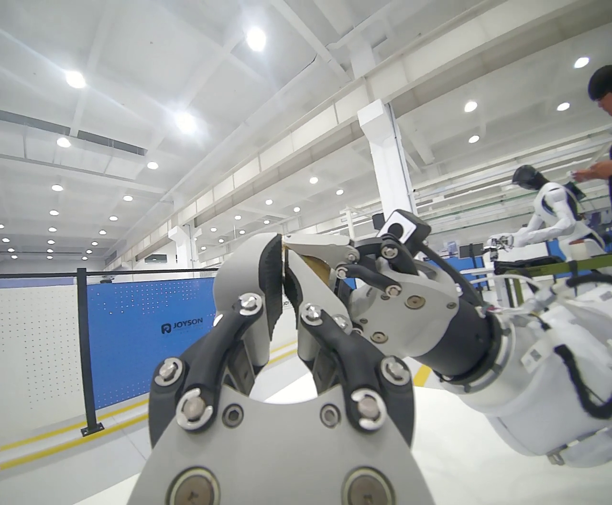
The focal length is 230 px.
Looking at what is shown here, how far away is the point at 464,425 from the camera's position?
362 mm

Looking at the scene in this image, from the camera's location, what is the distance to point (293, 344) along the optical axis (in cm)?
322.3

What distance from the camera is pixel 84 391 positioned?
148.5 centimetres

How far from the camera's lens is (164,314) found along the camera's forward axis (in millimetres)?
2002

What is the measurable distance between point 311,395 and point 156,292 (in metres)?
1.898

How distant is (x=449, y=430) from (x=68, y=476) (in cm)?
177.1

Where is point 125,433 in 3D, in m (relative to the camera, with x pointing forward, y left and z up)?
(1.404, 1.079, -1.175)

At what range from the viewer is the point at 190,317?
2.166m

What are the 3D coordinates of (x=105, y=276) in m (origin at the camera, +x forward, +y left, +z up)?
(1.766, 1.461, -0.167)

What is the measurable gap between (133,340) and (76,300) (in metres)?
0.504

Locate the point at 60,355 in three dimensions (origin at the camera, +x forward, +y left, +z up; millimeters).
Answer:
(1443, 1559, -685)

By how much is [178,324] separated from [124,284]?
572 millimetres

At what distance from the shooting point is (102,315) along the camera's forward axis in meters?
1.665

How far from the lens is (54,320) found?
1.457 metres

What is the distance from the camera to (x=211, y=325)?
91.03 inches

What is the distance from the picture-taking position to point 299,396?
0.534 metres
